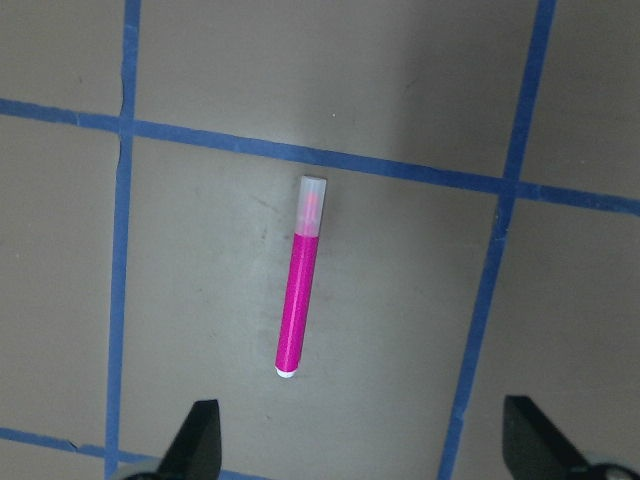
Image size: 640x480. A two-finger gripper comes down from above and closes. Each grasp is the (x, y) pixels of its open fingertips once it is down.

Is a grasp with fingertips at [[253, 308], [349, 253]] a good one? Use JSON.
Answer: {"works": true}

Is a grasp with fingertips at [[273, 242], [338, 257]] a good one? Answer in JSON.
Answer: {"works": true}

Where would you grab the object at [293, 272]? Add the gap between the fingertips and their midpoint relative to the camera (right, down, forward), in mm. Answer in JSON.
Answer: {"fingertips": [[271, 277], [329, 287]], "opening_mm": 37, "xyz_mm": [-14, 26, 296]}

